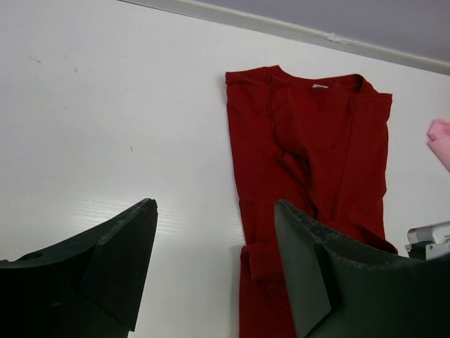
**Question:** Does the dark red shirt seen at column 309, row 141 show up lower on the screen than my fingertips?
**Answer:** no

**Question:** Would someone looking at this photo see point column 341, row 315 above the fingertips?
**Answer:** no

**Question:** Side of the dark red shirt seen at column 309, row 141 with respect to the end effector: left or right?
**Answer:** right

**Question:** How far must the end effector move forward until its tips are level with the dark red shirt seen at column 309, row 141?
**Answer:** 8.8 in

